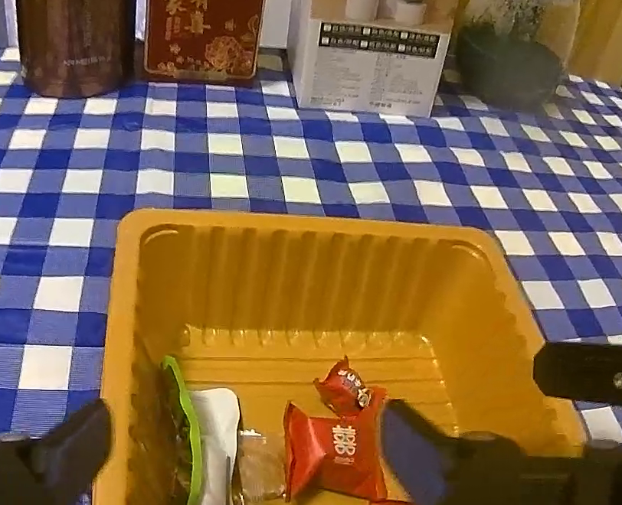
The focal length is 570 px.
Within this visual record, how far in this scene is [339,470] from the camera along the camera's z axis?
0.25 metres

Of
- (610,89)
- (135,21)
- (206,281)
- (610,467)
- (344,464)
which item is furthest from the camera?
(610,89)

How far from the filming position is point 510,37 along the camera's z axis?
1.800 ft

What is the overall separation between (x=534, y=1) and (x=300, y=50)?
251 millimetres

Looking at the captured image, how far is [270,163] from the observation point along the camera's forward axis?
1.504 feet

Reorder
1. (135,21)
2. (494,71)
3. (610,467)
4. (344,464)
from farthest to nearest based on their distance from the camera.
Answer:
(494,71), (135,21), (344,464), (610,467)

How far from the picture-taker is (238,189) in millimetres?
427

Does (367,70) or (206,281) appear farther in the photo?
(367,70)

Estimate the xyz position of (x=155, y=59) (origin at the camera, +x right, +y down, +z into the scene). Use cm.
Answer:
(-14.3, -18.4, 50.4)

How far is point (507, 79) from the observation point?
579 mm

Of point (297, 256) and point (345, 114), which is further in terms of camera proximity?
point (345, 114)

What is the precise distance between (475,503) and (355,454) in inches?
7.55

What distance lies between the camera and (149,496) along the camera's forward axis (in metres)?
0.20

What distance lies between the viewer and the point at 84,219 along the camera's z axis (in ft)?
1.22

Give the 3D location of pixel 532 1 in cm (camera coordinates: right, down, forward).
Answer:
(23.4, -25.7, 51.8)

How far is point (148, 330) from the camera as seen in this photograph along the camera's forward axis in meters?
0.26

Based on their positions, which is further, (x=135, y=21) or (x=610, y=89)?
(x=610, y=89)

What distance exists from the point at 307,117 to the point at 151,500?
0.39 metres

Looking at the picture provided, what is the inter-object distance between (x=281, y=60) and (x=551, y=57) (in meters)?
0.30

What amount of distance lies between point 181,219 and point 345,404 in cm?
12.9

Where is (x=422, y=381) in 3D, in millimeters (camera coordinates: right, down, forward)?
(67, 76, 331)

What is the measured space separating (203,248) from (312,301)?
0.07 m

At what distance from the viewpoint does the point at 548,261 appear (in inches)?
16.96
